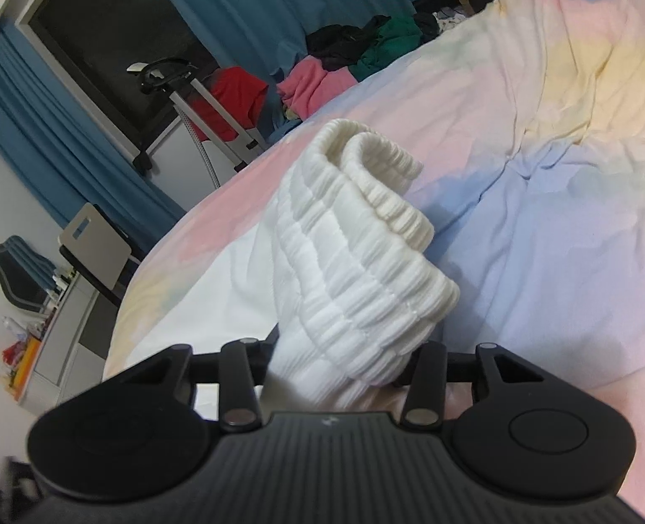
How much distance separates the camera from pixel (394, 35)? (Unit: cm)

92.2 centimeters.

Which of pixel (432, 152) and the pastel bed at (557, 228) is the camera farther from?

Pixel (432, 152).

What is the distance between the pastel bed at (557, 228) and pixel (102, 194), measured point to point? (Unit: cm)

217.2 centimeters.

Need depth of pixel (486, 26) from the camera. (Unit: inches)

15.5 inches.

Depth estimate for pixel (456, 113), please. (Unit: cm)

30.2 centimeters.

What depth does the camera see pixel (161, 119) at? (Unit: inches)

62.3 inches.

